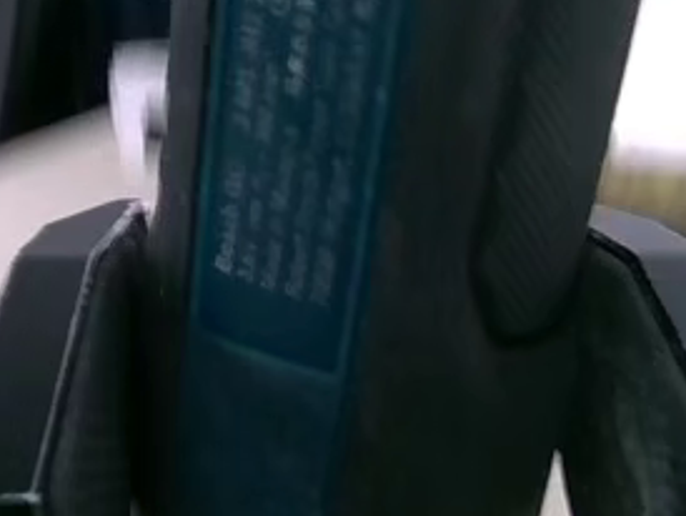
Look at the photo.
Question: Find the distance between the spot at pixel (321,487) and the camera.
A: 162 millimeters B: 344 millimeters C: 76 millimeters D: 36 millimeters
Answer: C

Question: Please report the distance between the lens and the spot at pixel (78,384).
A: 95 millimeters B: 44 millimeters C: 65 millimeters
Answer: C

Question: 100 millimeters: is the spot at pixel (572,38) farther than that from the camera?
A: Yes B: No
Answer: B

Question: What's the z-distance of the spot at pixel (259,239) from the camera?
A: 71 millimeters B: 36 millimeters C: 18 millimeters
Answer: A

